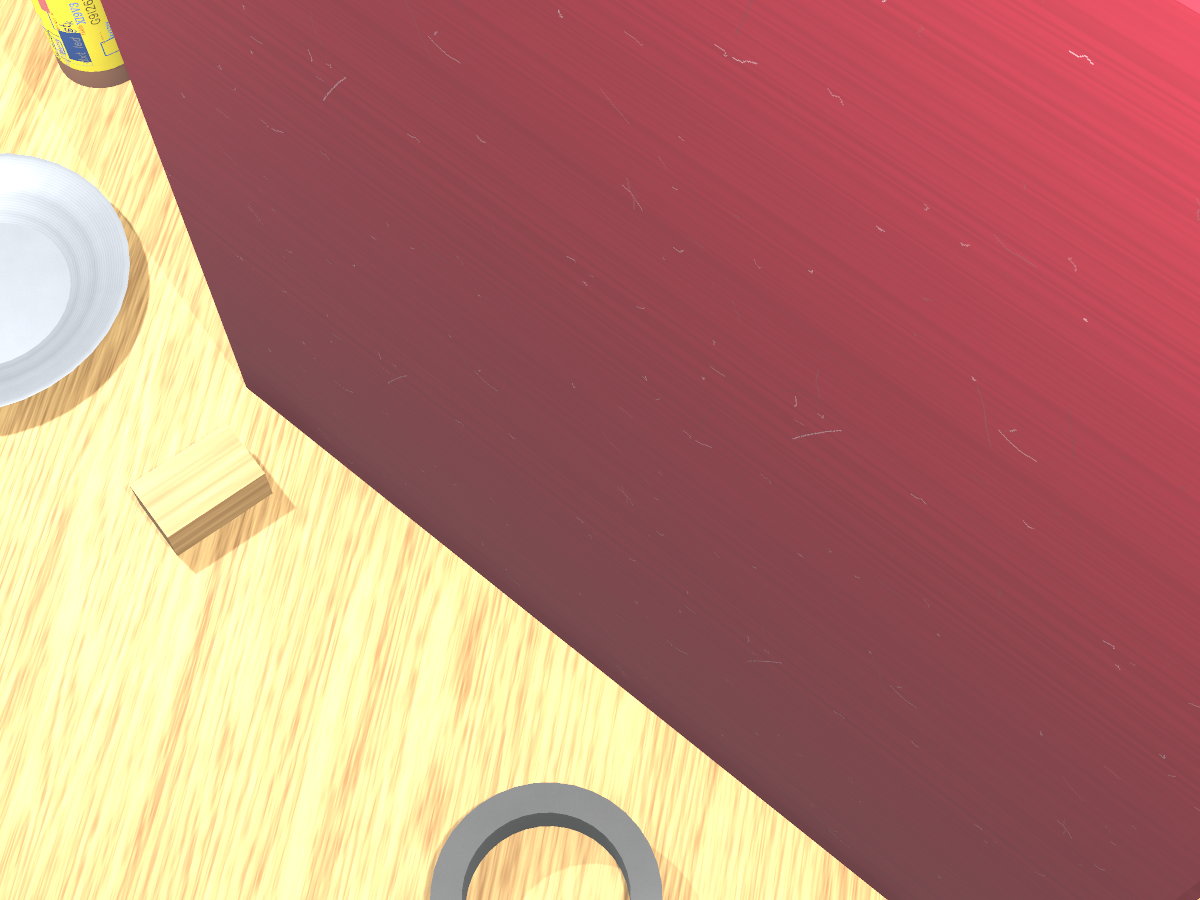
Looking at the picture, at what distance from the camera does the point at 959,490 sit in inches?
19.43

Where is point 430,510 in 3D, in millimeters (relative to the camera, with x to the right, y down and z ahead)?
(-83, 30, 877)

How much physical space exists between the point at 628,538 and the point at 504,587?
7.49 inches

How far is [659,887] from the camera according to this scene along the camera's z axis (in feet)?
2.643

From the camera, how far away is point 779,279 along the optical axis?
0.477 meters

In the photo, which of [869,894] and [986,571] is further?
[869,894]

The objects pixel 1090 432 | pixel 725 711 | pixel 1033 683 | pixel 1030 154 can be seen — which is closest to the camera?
pixel 1030 154

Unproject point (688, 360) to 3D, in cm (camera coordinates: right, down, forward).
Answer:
(2.7, -2.8, 55.2)

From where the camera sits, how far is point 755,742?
0.789 metres

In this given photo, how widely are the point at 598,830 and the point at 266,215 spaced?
0.314m

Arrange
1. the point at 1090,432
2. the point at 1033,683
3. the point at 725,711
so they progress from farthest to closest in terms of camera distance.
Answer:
the point at 725,711 > the point at 1033,683 > the point at 1090,432

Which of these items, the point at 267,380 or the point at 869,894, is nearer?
the point at 869,894

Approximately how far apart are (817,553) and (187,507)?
0.407 m

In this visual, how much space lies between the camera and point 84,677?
34.49 inches

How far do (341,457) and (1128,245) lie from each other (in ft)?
1.978

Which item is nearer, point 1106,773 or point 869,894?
point 1106,773

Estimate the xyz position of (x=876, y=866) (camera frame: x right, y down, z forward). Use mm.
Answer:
(123, 186, 800)

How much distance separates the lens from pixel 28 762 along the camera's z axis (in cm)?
85.7

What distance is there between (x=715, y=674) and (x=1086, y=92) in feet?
1.470

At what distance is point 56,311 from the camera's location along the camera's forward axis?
0.964 m

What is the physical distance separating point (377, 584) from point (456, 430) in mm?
167

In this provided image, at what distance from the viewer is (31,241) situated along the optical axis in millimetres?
984

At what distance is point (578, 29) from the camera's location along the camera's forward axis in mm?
454
